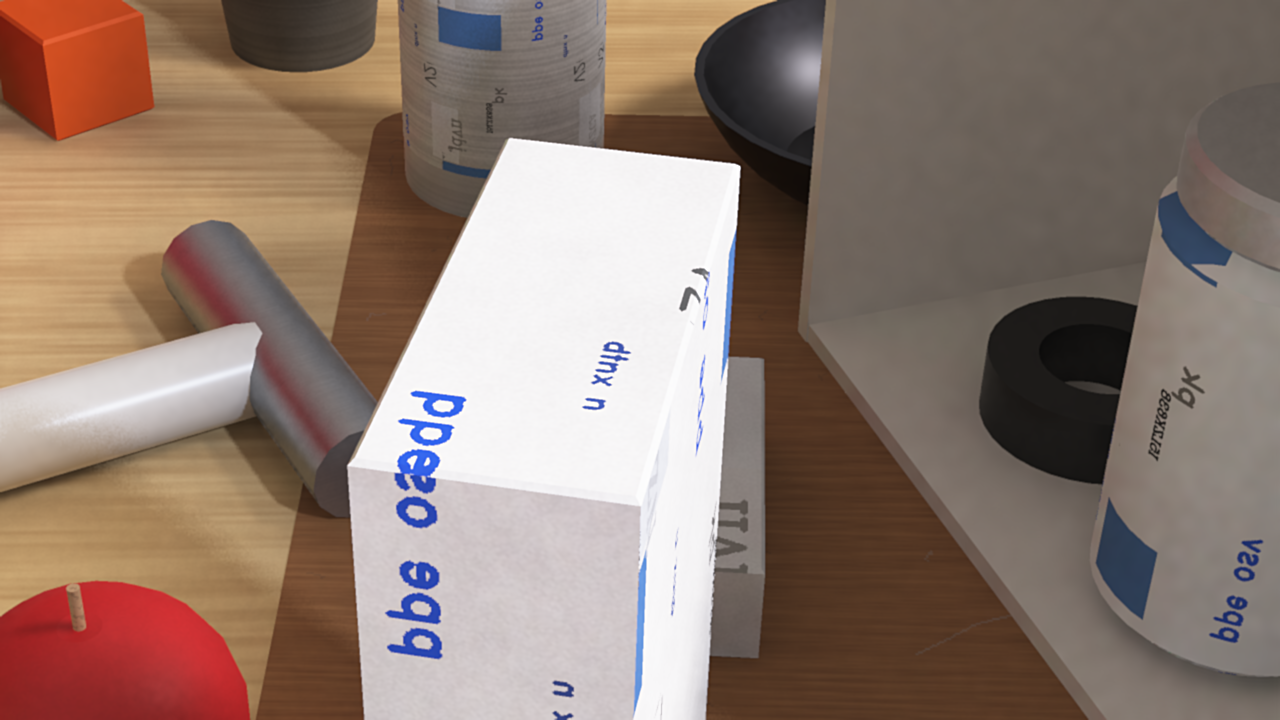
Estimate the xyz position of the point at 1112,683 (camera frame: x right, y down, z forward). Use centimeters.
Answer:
(10.7, 7.4, 47.7)

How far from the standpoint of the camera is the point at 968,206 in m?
0.588

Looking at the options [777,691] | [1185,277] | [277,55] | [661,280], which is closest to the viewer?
[661,280]

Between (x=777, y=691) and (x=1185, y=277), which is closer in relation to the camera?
(x=1185, y=277)

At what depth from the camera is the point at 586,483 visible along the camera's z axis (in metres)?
0.262

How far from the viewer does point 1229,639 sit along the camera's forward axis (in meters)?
0.467

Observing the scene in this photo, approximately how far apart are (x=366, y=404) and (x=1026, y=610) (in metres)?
0.169

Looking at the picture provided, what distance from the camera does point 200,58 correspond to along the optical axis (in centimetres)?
72.8

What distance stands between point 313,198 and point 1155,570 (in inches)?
11.83

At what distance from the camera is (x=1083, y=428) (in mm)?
528

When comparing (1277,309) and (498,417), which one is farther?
(1277,309)

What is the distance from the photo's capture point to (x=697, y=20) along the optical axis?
0.763 meters

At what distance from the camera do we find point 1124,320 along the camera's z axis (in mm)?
564

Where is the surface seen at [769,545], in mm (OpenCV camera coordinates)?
(32, 46, 522)

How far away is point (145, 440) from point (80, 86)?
0.183 meters

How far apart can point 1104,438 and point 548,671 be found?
281 mm

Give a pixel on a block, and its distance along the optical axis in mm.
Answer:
(74, 63), 668 mm

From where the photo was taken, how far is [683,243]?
1.013 feet
